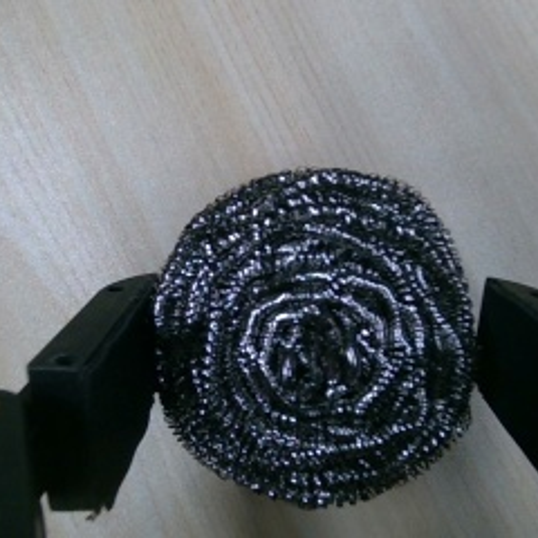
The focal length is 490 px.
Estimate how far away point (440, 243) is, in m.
0.080
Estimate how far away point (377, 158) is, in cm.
11.5
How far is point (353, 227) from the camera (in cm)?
8.3
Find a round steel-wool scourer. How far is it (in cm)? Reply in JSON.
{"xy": [314, 344], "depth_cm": 8.4}
